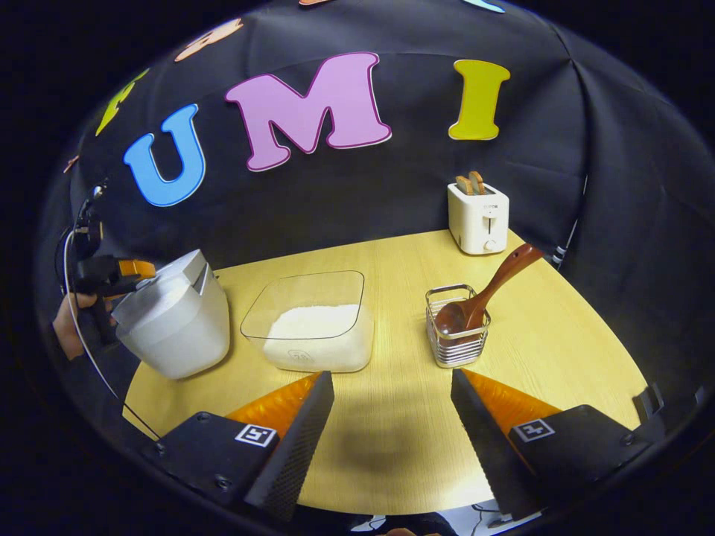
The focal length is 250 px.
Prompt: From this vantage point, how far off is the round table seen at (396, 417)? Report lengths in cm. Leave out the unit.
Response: 27.5

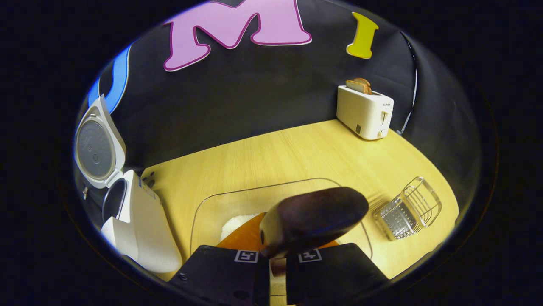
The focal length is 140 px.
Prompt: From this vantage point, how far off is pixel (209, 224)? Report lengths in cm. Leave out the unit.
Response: 24.3

